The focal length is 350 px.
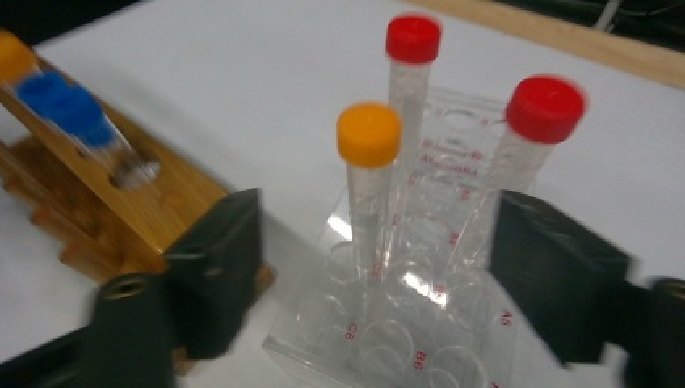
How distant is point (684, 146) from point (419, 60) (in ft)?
0.828

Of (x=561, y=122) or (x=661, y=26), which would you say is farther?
(x=661, y=26)

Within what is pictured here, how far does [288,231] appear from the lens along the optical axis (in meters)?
0.229

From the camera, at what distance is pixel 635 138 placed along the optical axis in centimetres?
26.2

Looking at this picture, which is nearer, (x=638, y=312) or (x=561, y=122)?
(x=638, y=312)

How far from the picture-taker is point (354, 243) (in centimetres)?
14.4

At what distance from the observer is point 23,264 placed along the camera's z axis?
22.6 cm

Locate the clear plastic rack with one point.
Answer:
(420,322)

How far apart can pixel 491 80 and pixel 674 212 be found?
0.540 feet

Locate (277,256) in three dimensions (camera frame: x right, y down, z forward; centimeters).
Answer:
(-4.0, 3.9, 21.9)

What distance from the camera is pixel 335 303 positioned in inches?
5.11

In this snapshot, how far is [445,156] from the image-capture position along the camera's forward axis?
0.558ft

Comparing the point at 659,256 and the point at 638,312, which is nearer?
the point at 638,312

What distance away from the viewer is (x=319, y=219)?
23.4 centimetres

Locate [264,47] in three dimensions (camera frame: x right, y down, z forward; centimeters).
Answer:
(-8.1, -15.1, 36.4)

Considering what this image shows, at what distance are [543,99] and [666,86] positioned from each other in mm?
293

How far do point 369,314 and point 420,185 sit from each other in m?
0.064

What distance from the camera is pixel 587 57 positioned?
13.92 inches
